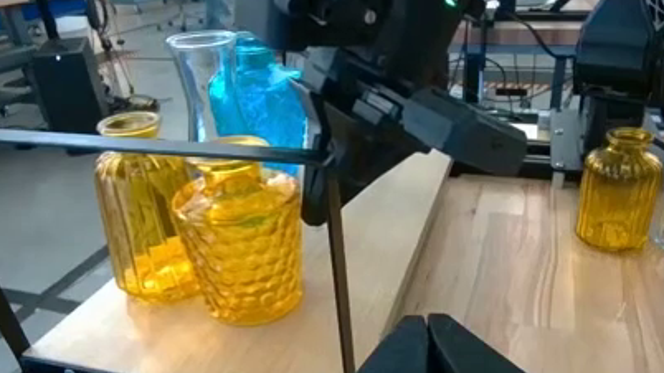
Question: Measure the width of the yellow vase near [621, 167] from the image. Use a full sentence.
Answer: To grasp the yellow vase near [621, 167], the gripper must open about 6.0 cm.

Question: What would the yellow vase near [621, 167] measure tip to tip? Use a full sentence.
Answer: The physical length of the yellow vase near [621, 167] comes to roughly 10.3 cm.

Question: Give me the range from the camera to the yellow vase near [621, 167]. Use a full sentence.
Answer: From the lens, the yellow vase near [621, 167] is about 43.4 cm away.

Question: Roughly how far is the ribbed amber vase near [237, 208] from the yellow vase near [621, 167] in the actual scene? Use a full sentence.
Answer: The distance of the ribbed amber vase near [237, 208] from the yellow vase near [621, 167] is about 31.2 cm.

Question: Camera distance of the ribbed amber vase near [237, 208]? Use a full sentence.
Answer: The ribbed amber vase near [237, 208] sits 29.3 cm from the camera.

